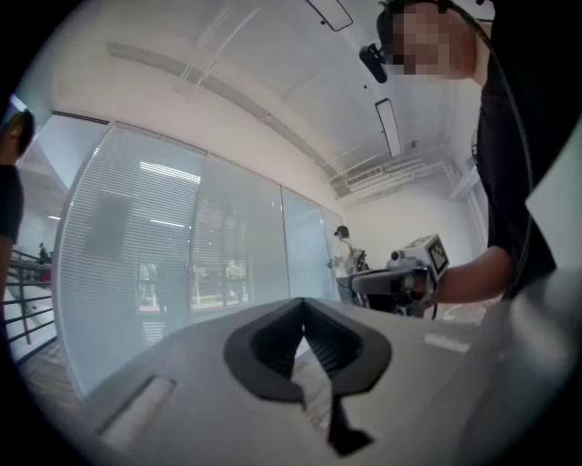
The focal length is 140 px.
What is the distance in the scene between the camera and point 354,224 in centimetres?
323.7

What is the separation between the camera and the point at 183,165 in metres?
0.970

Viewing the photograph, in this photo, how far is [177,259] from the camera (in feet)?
2.687

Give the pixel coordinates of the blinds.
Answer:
[137,256]

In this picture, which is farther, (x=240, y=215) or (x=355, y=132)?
(x=355, y=132)

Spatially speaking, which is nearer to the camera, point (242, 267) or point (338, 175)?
point (242, 267)

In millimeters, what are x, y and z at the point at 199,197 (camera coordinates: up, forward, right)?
(280, 1040, -803)

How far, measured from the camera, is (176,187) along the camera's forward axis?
35.79 inches

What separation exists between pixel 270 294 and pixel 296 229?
35.19 inches

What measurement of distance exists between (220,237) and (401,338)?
49.45 inches

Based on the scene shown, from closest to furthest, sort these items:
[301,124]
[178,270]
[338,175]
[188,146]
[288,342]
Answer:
[288,342] → [178,270] → [188,146] → [301,124] → [338,175]

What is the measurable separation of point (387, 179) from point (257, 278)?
2.979 m

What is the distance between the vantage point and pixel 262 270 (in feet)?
4.315

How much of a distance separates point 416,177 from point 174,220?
3.949 m

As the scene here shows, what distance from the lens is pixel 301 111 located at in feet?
5.690

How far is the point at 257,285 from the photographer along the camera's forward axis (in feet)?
4.058

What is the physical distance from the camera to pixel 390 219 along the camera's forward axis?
8.828 feet

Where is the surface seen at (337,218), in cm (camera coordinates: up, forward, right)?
(25.6, 299.2, 102.0)
